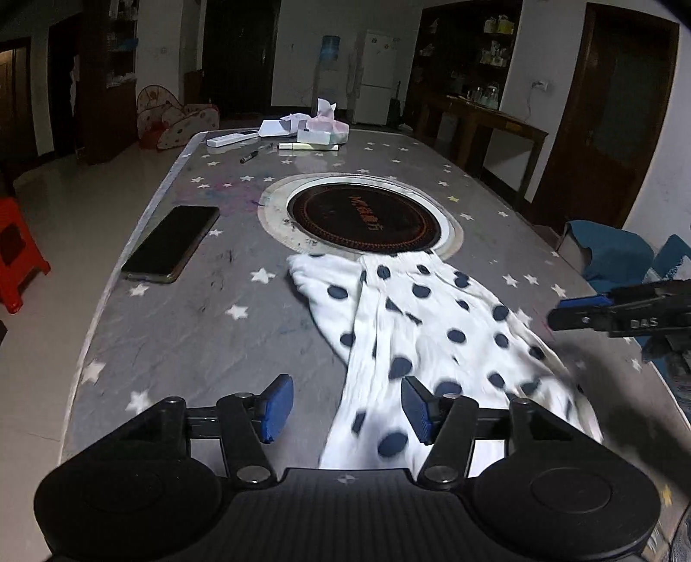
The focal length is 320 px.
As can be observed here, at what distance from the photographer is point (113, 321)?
25.7 centimetres

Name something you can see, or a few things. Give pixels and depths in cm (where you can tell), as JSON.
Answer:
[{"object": "red stool", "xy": [17, 255]}, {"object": "pen", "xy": [255, 154], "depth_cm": 62.4}, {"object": "round inset hob", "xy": [363, 216], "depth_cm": 47.3}, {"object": "blue chair", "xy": [613, 255], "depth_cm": 99.9}, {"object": "white remote", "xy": [231, 139], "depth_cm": 69.0}, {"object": "grey star-patterned table", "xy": [194, 337], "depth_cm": 26.1}]

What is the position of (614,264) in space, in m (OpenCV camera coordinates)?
(1.165, -0.171, 1.029)

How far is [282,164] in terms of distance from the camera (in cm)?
59.9

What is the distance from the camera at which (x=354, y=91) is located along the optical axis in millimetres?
3746

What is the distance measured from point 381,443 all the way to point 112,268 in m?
1.653

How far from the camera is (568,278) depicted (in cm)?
43.3

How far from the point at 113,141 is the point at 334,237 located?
370.1cm

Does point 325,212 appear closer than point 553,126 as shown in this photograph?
Yes

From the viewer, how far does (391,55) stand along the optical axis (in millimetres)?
3382

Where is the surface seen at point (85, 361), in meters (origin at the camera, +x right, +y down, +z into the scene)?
(-0.241, 0.053, 0.218)

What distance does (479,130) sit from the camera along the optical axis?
271.6 centimetres

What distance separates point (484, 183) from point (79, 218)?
356.2 cm

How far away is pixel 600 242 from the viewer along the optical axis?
1003mm

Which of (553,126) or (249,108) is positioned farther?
(249,108)

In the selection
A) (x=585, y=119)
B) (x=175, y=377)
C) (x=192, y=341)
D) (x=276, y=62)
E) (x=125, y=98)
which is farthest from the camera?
(x=276, y=62)

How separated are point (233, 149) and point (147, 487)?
2.518ft

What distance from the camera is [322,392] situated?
0.241 meters
